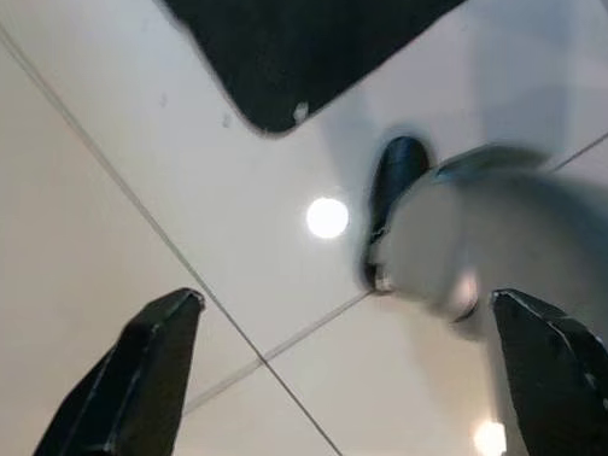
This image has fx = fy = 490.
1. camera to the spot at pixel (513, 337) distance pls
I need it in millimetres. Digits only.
102
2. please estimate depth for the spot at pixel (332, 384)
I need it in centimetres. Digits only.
68
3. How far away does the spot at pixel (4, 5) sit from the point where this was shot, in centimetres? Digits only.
62
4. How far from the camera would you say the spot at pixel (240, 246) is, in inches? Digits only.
26
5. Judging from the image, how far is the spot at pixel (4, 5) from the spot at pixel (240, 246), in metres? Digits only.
0.41
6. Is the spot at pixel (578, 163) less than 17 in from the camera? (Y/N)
N
